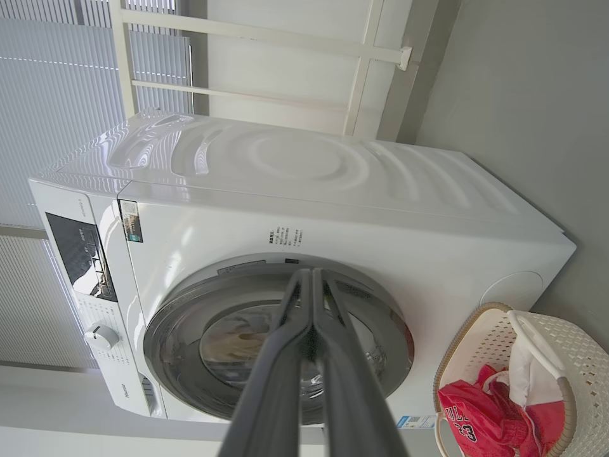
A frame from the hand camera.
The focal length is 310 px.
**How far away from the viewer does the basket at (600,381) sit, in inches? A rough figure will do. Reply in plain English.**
From the lens, the basket at (600,381) is about 15 in away.

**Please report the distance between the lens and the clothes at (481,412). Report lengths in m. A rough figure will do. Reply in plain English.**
The clothes at (481,412) lies at roughly 0.47 m from the camera.

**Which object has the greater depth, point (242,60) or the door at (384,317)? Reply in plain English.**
Between point (242,60) and the door at (384,317), the one lying at greater depth is point (242,60).

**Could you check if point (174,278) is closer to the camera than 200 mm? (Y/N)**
N

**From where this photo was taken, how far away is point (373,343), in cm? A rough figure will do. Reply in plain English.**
The camera is separated from point (373,343) by 54 cm.

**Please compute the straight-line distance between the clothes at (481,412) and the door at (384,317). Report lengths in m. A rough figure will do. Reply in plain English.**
The actual distance between the clothes at (481,412) and the door at (384,317) is close to 0.20 m.

